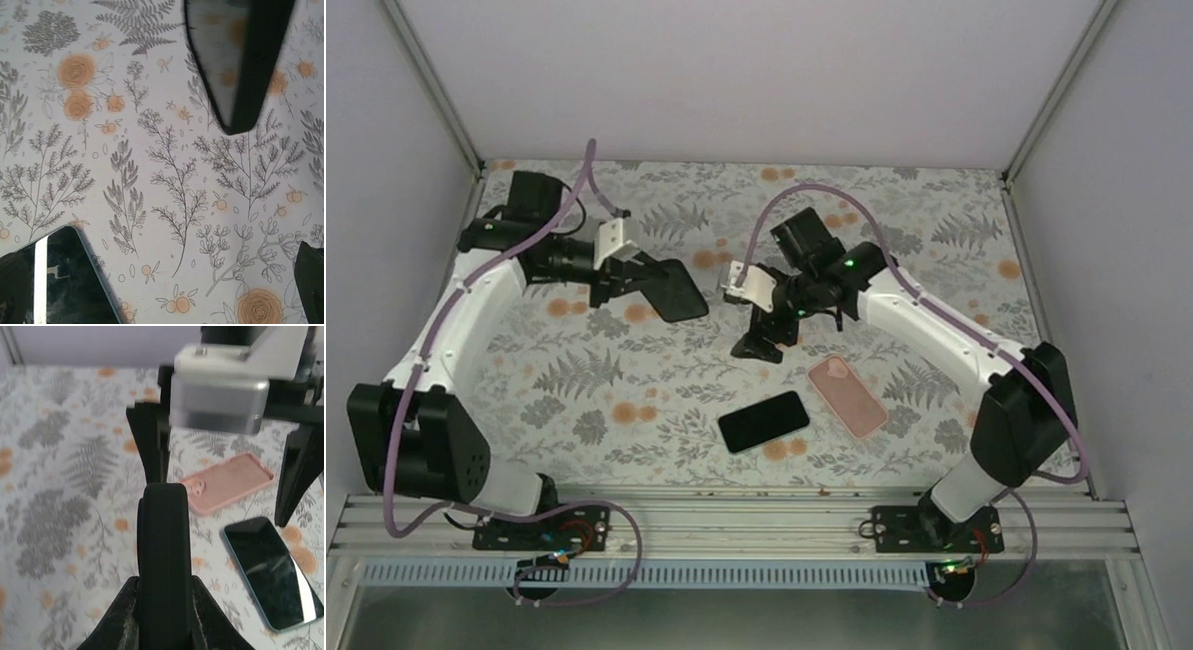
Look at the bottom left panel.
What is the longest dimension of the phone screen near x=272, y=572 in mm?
144
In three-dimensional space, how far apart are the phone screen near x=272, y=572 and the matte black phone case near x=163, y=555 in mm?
340
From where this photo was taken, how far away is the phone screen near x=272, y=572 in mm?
367
